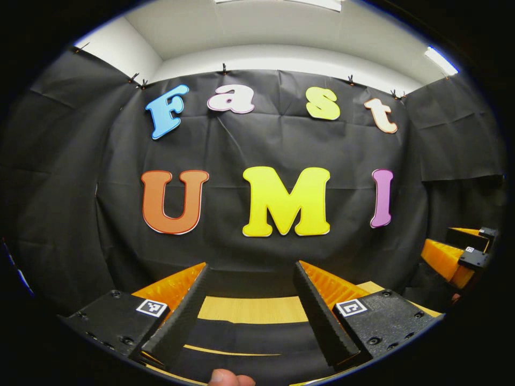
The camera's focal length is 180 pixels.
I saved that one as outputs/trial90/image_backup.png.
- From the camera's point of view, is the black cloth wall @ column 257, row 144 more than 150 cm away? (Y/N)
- N.
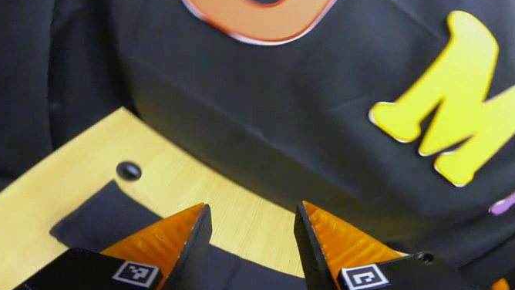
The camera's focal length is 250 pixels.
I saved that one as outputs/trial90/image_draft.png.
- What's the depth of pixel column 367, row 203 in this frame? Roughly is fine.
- Approx. 53 cm.
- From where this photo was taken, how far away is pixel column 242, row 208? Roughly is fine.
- Approx. 58 cm.
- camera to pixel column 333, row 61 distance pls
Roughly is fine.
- Approx. 37 cm.
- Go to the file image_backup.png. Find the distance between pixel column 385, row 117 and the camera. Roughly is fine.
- Approx. 64 cm.
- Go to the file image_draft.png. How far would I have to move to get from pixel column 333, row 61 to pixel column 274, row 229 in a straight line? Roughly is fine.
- Approx. 45 cm.
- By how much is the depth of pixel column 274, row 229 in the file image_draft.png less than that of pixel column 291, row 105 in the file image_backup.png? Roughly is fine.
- 9 cm.
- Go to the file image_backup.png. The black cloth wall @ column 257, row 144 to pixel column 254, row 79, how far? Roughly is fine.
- Approx. 43 cm.
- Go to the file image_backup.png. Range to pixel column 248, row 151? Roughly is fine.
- Approx. 64 cm.
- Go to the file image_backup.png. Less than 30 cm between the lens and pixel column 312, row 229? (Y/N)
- N.
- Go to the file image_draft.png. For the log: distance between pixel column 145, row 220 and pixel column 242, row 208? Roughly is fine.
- Approx. 24 cm.
